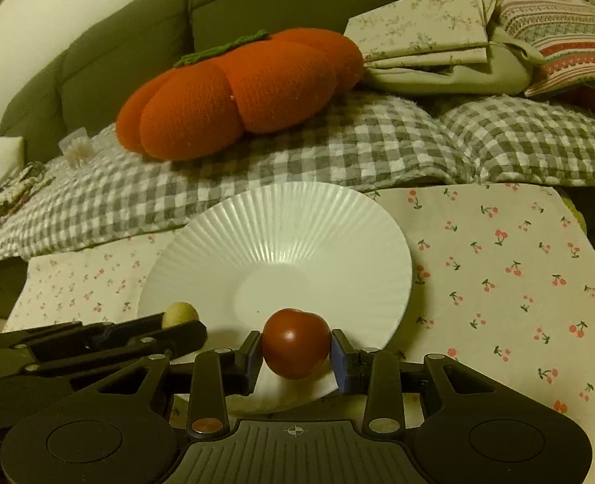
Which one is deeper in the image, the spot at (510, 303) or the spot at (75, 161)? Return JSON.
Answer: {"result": "spot at (75, 161)"}
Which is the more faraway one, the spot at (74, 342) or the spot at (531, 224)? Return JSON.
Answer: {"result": "spot at (531, 224)"}
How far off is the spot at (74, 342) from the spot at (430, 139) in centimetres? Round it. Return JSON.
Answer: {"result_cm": 38}
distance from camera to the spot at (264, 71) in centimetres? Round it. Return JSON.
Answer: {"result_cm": 28}
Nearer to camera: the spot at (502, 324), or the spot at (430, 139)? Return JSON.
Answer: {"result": "spot at (502, 324)"}
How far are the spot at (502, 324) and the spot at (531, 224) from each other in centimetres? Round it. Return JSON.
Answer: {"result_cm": 11}
